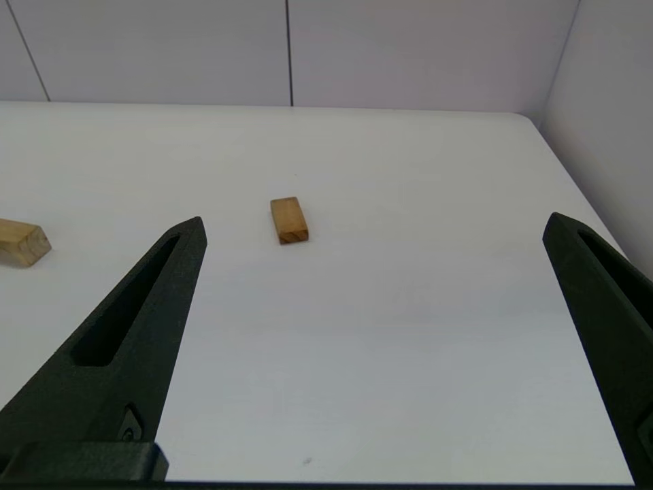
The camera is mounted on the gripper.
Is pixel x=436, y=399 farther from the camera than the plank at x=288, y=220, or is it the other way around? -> The plank at x=288, y=220
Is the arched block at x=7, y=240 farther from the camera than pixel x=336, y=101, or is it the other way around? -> Pixel x=336, y=101
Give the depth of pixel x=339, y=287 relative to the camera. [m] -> 0.378 m
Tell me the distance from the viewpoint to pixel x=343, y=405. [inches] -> 11.5 in
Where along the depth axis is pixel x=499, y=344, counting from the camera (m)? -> 0.329 m
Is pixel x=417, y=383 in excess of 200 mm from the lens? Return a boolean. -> True
